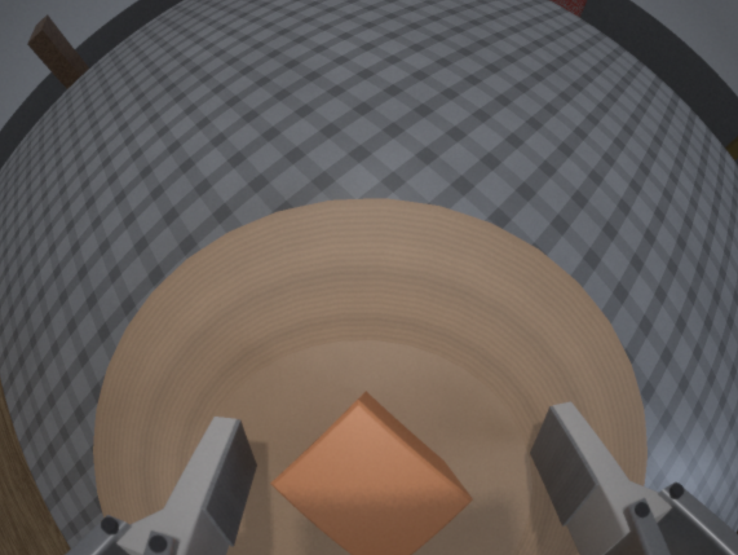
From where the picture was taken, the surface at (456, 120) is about 15.0 centimeters away.
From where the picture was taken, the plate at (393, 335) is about 11.5 centimeters away.
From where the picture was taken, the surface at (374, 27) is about 18.0 centimeters away.
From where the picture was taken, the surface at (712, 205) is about 13.3 centimeters away.
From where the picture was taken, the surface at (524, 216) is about 13.3 centimeters away.
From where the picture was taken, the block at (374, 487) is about 6.5 centimeters away.
